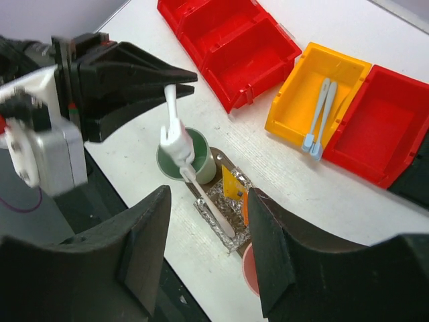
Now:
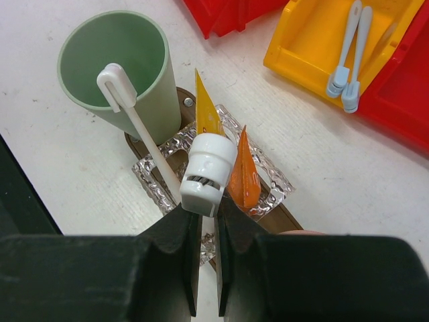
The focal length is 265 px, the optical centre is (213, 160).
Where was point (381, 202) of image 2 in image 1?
[343, 213]
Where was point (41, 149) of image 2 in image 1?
[133, 187]
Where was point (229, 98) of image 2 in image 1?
[245, 150]
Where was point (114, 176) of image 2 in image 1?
[178, 203]
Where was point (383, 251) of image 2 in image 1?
on the gripper
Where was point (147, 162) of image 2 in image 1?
[200, 200]
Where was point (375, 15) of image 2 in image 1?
[340, 86]
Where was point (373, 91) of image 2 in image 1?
[330, 147]
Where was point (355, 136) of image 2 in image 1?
[327, 171]
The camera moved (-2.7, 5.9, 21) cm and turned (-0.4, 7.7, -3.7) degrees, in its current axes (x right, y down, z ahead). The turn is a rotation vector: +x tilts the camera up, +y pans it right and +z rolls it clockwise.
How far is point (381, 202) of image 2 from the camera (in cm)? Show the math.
Same point in image 1: (343, 213)
Lens distortion: small
With the camera's turn undone = (343, 213) rotated by (0.4, -7.7, 3.7) degrees = (298, 215)
Disparity in x = 298 - 381 = -83 px
Pixels from centre = 298 - 213 = 85 px
Depth = (focal length * move right - pixels from centre * move ahead) / disparity = (265 * (-2.7) - 85 * 21) / (-83) = (-715.5 - 1785) / (-83) = -2500.5 / (-83) = 30.1 cm
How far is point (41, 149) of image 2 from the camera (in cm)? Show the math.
Same point in image 1: (133, 187)
Lens distortion: small
With the camera's turn undone = (133, 187) rotated by (0.4, -7.7, 3.7) degrees = (91, 180)
Disparity in x = 91 - 41 = 50 px
Pixels from centre = 91 - 213 = -122 px
Depth = (focal length * move right - pixels from centre * move ahead) / disparity = (265 * (-2.7) - (-122) * 21) / 50 = (-715.5 - (-2562)) / 50 = 1846.5 / 50 = 36.9 cm
